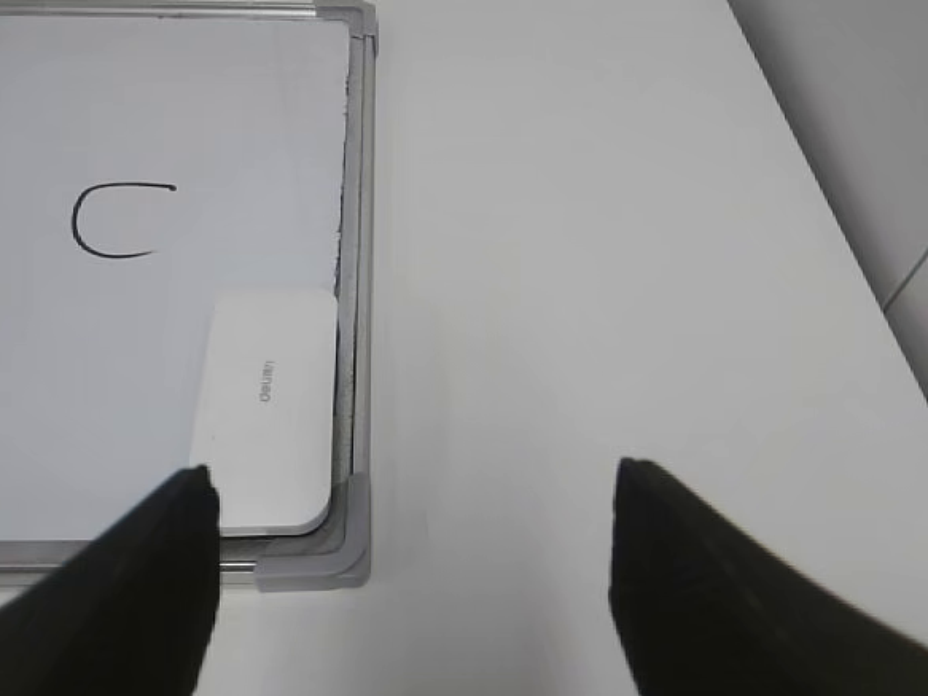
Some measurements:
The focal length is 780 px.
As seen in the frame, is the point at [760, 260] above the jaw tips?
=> yes
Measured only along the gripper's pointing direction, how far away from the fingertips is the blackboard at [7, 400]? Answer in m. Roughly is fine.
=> 0.24
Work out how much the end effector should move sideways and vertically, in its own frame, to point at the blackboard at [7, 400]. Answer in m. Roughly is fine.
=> left: 0.19, down: 0.11
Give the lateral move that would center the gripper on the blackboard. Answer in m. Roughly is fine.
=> left: 0.19
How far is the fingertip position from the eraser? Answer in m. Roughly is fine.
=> 0.25
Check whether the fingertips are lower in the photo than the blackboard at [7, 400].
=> yes
